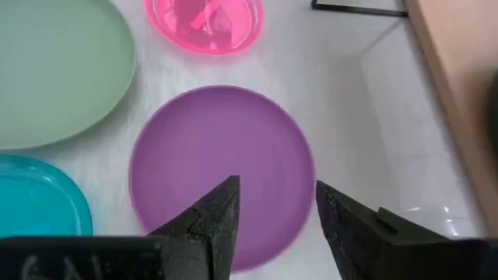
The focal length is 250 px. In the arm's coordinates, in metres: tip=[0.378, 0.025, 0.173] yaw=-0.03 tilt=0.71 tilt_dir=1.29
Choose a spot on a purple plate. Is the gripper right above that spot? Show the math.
Purple plate: at (222, 166)
Spot straight below the gripper: (226, 208)
Error right in the image ≈ -0.007 m
Error up in the image ≈ 0.045 m
Image right, in the arm's axes = (cos(yaw), sin(yaw)) = (cos(-0.03), sin(-0.03)) = (1.000, -0.030)
Image up, in the arm's axes = (-sin(yaw), cos(yaw)) = (0.030, 1.000)
Move = error right × image right + error up × image up = -0.007 × (1.000, -0.030) + 0.045 × (0.030, 1.000) = (-0.006, 0.045) m
New position = tip + move = (0.378, 0.025) + (-0.006, 0.045) = (0.372, 0.070) m
Distance to move = √((-0.006)² + 0.045²) = 0.045 m
Lined up (within 0.02 m)? 0.045 ≥ 0.02, so no
